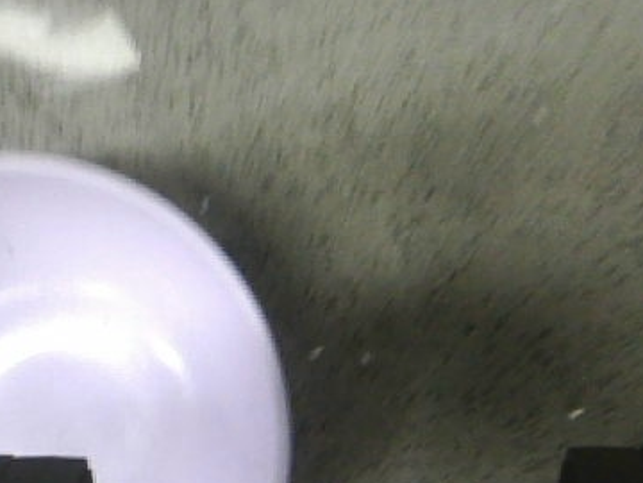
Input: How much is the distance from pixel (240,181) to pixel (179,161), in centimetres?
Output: ~1.9 centimetres
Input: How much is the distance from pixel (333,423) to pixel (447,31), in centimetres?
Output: ~12.2 centimetres
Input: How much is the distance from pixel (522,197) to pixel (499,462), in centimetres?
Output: ~7.6 centimetres
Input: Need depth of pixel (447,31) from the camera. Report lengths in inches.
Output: ~10.7 inches
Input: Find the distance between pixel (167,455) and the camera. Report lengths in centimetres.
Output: ~22.9 centimetres
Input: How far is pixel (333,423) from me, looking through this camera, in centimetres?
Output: ~24.9 centimetres
